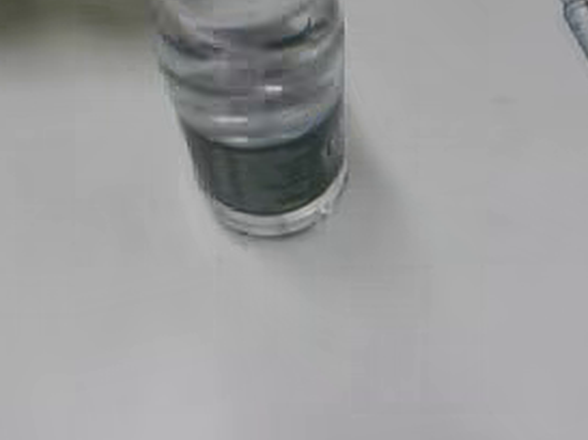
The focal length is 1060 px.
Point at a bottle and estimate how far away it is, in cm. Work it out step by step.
Location: (248, 14)
Edges: (158, 50), (343, 47)
Size in the image = √((343 − 158)² + (50 − 47)²) = 185 px
Real size ≈ 5.4 cm
Depth = focal length × real size ÷ size in the image = 1060 × 5.4 ÷ 185 = 30.9 cm
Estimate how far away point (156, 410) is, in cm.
39.1
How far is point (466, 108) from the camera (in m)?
0.43
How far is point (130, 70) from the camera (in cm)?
43.5
